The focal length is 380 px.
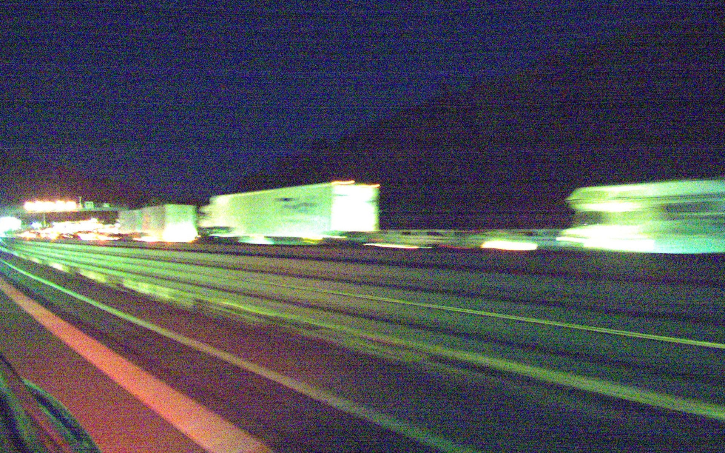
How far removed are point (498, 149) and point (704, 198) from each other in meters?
54.1

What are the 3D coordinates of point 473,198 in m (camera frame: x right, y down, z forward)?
(20.13, -4.45, 64.98)

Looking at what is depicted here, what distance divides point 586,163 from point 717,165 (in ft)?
67.6

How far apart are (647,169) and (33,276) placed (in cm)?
6303

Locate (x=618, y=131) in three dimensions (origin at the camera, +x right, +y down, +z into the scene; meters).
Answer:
(40.64, -14.07, 58.49)

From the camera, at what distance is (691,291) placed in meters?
2.03

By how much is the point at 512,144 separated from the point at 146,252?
6563cm

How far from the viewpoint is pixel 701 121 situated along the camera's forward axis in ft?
214

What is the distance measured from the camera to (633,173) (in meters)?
51.0

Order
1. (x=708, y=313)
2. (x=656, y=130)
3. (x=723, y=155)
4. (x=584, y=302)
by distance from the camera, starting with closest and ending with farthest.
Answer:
1. (x=708, y=313)
2. (x=584, y=302)
3. (x=723, y=155)
4. (x=656, y=130)

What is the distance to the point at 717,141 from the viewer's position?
168 ft

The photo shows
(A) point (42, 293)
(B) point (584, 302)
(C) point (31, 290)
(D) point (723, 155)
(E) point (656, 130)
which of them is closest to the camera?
(B) point (584, 302)

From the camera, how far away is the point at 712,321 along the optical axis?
198cm

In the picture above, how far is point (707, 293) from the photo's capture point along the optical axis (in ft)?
6.49

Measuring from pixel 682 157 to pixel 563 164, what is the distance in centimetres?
1679

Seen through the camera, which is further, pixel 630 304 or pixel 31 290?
pixel 31 290

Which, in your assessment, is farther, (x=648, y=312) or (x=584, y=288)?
(x=584, y=288)

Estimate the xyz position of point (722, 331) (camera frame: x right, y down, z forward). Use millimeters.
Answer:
(1903, 535, 1959)

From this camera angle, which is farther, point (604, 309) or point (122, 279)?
point (122, 279)

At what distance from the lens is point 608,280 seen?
7.48 feet

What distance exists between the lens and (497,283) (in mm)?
2717

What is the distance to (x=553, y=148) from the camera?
66.6m

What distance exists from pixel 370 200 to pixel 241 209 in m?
10.0
